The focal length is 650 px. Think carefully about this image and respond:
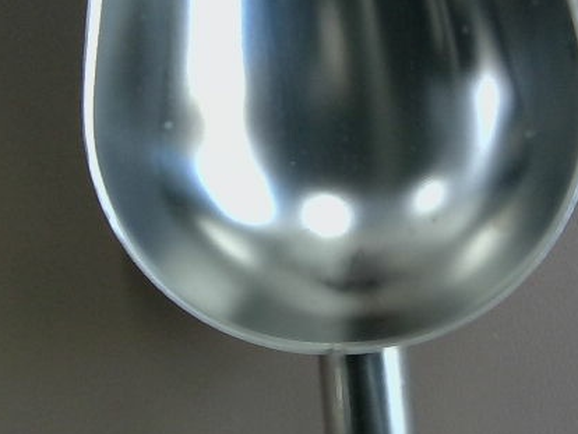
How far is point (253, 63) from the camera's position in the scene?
13.6 centimetres

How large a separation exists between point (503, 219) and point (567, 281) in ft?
0.165

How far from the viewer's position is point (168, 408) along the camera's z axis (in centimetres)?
18.0

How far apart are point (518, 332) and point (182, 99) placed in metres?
0.105

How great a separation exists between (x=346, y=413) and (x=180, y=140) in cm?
6.5

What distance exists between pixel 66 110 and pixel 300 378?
0.093 meters

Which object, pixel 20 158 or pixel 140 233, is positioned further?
pixel 20 158

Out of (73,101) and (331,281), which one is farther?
(73,101)

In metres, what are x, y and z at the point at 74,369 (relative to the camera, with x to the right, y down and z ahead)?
(-0.058, 0.041, 0.180)

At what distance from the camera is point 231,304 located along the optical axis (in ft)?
0.411

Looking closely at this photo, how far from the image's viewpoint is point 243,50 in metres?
0.136

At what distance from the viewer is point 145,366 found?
178 mm

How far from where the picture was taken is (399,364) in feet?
0.473

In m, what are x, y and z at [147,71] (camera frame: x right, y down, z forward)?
(-0.029, -0.029, 0.134)

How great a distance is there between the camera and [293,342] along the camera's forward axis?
0.415ft

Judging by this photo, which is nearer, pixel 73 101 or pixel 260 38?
pixel 260 38

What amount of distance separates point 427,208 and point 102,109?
68 mm

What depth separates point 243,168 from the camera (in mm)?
135

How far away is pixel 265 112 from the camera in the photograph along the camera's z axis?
5.36 inches

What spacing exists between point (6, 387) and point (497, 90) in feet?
0.490

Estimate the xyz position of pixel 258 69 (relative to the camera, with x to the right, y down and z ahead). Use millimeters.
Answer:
(-6, -31, 136)
